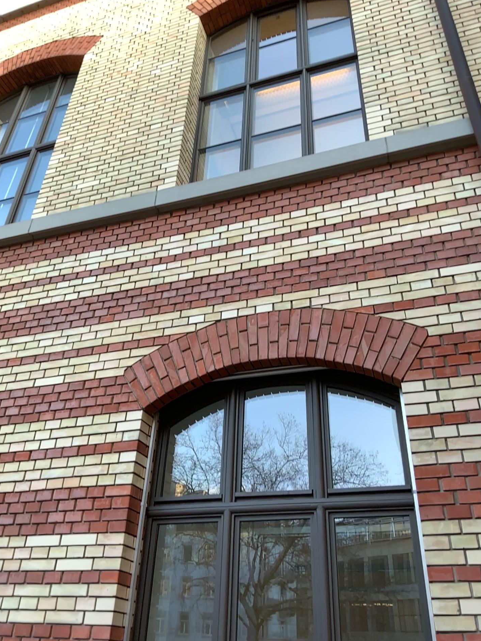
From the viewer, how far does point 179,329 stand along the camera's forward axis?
3918 mm

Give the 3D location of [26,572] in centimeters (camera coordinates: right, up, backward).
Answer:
(-130, -153, -329)

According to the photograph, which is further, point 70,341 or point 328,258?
point 70,341

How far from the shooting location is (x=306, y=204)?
4156 mm

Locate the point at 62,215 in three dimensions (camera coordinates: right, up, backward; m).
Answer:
(-1.64, 0.97, -4.96)

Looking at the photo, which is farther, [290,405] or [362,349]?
[290,405]

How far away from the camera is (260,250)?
408 cm

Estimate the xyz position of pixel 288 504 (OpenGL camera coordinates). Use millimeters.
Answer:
(288, -1106, -3256)

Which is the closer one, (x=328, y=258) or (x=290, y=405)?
(x=328, y=258)

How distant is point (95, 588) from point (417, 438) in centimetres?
204

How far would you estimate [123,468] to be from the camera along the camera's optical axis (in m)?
3.46

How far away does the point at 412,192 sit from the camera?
3.89 m

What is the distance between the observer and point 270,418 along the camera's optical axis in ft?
15.3

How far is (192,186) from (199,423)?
198 cm

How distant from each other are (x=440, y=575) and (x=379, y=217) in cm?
233

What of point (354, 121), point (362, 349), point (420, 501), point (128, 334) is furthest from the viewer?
point (354, 121)

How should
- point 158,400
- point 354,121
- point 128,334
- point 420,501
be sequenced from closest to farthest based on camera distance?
point 420,501 < point 158,400 < point 128,334 < point 354,121

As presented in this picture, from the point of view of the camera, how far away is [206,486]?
13.5ft

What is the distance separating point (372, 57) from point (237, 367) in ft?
10.3

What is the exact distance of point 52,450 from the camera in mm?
3719

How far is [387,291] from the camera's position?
3511mm

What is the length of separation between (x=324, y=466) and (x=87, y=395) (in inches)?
68.2

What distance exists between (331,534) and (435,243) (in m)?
1.97
